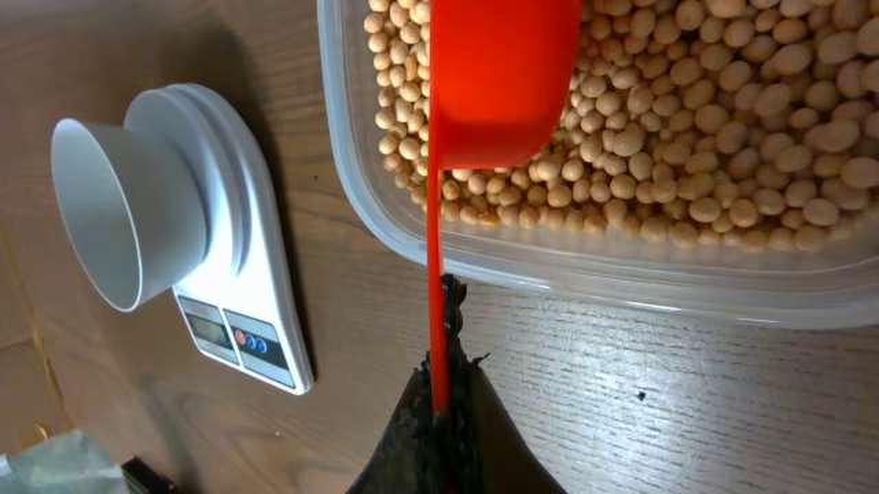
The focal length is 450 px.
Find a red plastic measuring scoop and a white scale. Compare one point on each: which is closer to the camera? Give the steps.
Red plastic measuring scoop: pixel (501, 40), depth ≈ 8.9 cm
White scale: pixel (234, 294), depth ≈ 32.0 cm
Comparison: 8.9 < 32.0
Closer to the camera: red plastic measuring scoop
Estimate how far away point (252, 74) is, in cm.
28.0
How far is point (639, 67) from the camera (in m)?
0.123
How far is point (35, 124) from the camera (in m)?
0.553
